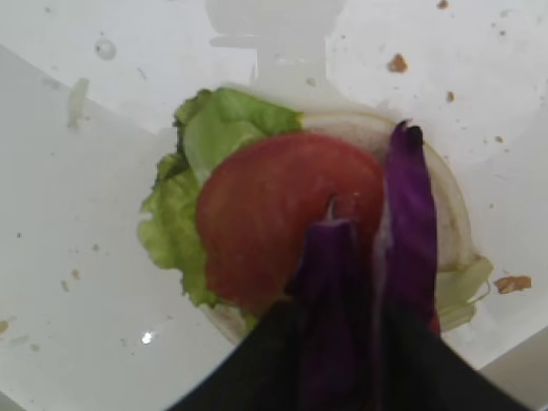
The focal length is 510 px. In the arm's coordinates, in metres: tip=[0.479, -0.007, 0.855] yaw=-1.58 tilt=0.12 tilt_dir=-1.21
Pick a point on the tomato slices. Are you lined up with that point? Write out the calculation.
Tomato slices: at (279, 218)
Going straight down, the gripper lands at: (338, 324)
Error right in the picture ≈ -0.013 m
Error up in the picture ≈ 0.023 m
Picture right, in the arm's axes = (cos(yaw), sin(yaw)) = (cos(-1.58), sin(-1.58)) = (-0.009, -1.000)
Picture up, in the arm's axes = (-sin(yaw), cos(yaw)) = (1.000, -0.009)
Move = error right × picture right + error up × picture up = -0.013 × (-0.009, -1.000) + 0.023 × (1.000, -0.009) = (0.023, 0.013) m
New position = tip + move = (0.479, -0.007) + (0.023, 0.013) = (0.502, 0.006) m
Distance to move = √(0.023² + 0.013²) = 0.026 m
Lined up (within 0.02 m)? 0.026 ≥ 0.02, so no
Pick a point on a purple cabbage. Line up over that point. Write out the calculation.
Purple cabbage: at (365, 298)
Going straight down, the gripper lands at: (338, 324)
Error right in the picture ≈ 0.007 m
Error up in the picture ≈ 0.005 m
Picture right, in the arm's axes = (cos(yaw), sin(yaw)) = (cos(-1.58), sin(-1.58)) = (-0.009, -1.000)
Picture up, in the arm's axes = (-sin(yaw), cos(yaw)) = (1.000, -0.009)
Move = error right × picture right + error up × picture up = 0.007 × (-0.009, -1.000) + 0.005 × (1.000, -0.009) = (0.005, -0.007) m
New position = tip + move = (0.479, -0.007) + (0.005, -0.007) = (0.484, -0.014) m
Distance to move = √(0.005² + (-0.007)²) = 0.009 m
Lined up before moving (within 0.02 m)? 0.009 < 0.02, so yes
